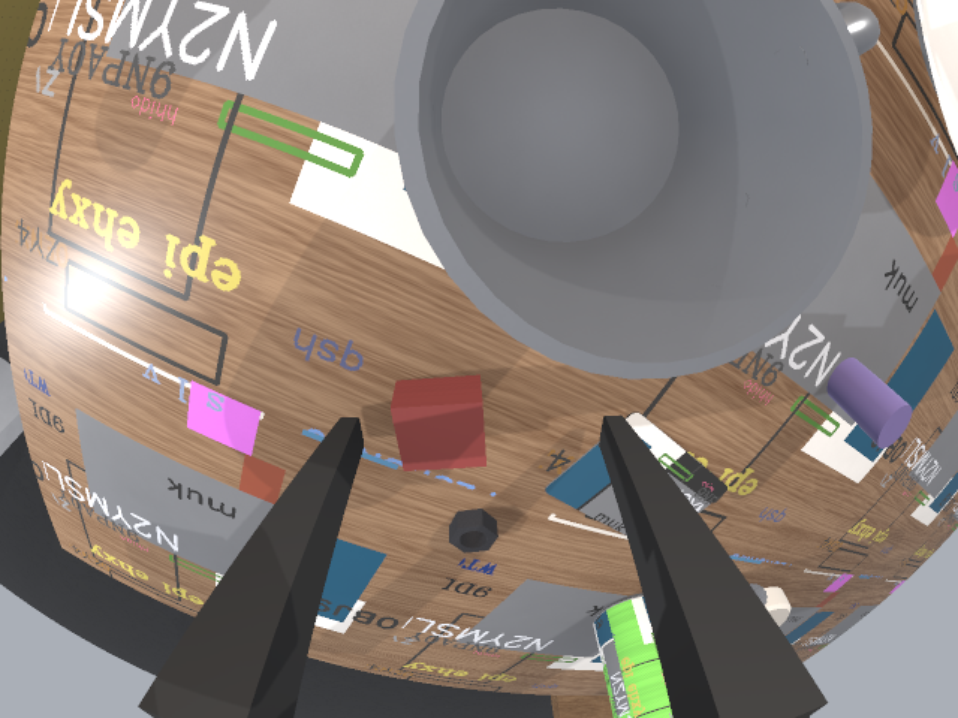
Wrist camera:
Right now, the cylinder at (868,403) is 6.7in from the gripper tips.
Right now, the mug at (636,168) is 4.1in from the gripper tips.
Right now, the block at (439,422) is 0.9in from the gripper tips.
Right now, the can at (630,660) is 6.9in from the gripper tips.
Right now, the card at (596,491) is 2.6in from the gripper tips.
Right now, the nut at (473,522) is 2.0in from the gripper tips.
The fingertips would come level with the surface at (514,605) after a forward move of 0.5in.
